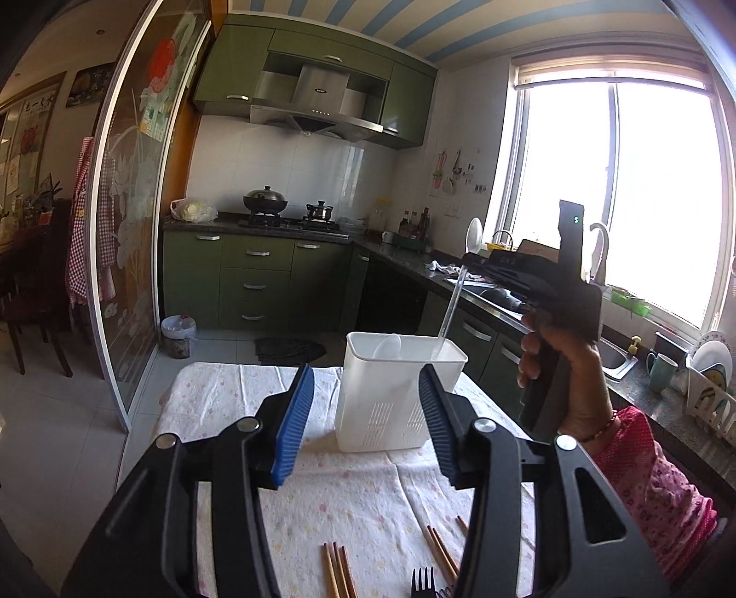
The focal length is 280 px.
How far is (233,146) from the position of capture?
180.4 cm

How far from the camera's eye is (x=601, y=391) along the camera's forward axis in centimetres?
16.7

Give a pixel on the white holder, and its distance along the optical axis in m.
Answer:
(399, 390), 0.316 m

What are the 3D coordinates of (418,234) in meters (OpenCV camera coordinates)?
(0.375, -0.478, 1.958)

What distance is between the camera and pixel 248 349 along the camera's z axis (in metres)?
1.801

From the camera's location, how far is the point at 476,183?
1.617m

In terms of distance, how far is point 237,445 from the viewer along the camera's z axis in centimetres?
6.8

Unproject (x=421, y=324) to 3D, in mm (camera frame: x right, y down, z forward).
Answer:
(240, 95, 1198)

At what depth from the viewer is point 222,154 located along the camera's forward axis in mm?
1796

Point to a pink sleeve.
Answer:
(653, 483)

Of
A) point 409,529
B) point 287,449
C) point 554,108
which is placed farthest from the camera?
point 554,108

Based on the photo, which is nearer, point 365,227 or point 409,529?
point 409,529

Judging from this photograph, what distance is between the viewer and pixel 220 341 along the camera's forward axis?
1.797 metres

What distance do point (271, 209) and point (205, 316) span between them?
86.1 cm

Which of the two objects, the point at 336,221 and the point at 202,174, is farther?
the point at 336,221

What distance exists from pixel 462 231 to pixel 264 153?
5.314 feet

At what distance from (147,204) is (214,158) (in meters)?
0.906

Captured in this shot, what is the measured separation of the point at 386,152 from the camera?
2.309 meters

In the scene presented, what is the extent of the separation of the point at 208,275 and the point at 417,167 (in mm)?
1789
